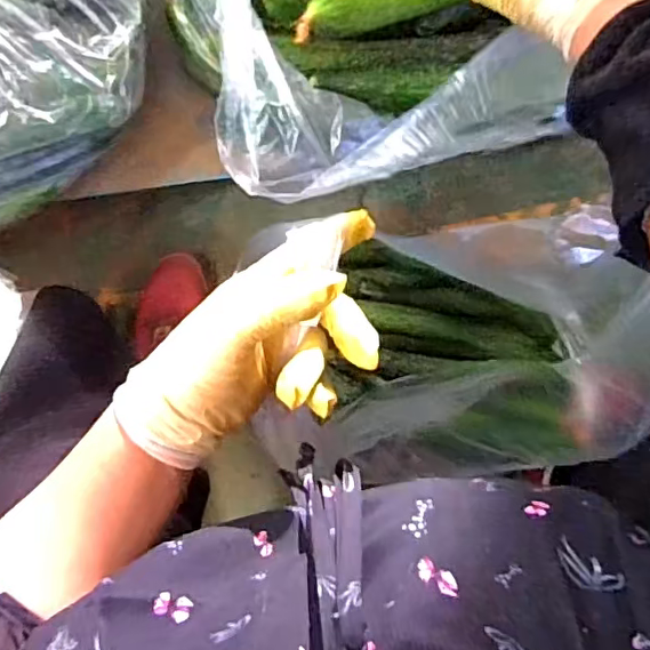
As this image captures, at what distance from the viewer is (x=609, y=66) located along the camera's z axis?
37.2 centimetres

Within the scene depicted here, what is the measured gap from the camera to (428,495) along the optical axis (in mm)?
301

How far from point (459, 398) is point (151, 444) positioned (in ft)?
1.272

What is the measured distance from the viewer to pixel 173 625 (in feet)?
0.818

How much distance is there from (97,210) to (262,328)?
54.6 centimetres

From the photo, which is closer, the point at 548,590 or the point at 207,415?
the point at 548,590

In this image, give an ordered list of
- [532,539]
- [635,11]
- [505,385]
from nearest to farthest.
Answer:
[532,539], [635,11], [505,385]

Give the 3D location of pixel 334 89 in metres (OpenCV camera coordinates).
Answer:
(0.007, -0.194, 0.538)

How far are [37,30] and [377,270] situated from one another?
390 mm

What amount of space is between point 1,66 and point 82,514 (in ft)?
1.188

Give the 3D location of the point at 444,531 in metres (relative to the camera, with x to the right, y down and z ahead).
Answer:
(0.053, 0.092, 0.279)

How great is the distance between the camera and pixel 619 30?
1.214ft

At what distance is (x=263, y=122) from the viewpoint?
0.512 metres

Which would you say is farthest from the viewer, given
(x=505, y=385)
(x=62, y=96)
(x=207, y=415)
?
(x=505, y=385)

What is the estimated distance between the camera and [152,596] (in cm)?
25.3

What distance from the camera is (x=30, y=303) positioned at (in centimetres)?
59.6

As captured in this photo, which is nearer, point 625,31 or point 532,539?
point 532,539

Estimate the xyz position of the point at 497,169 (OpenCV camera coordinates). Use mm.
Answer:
(227, -203, 859)

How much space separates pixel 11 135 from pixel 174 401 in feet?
1.021

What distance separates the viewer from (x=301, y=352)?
346 millimetres

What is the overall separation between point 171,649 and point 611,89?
36.6 centimetres

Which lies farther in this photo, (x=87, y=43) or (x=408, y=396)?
(x=408, y=396)

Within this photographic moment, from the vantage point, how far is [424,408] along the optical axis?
64.2cm
